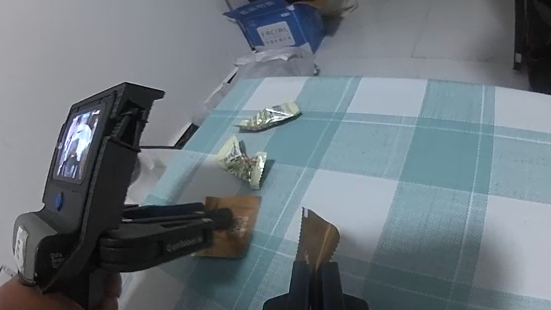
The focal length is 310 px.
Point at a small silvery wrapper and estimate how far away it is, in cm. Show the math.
Pixel: (278, 114)
Opposite edges: (239, 128), (297, 106)
Span in pixels = √((297 - 239)² + (128 - 106)²) = 62 px
Real span ≈ 6.8 cm
Distance from the camera = focal length · real span / span in pixels = 310 · 6.8 / 62 = 34.0 cm
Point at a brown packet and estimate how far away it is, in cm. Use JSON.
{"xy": [230, 242], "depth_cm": 24.9}
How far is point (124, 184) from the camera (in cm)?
14.0
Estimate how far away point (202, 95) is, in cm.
113.5
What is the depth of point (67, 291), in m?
0.111
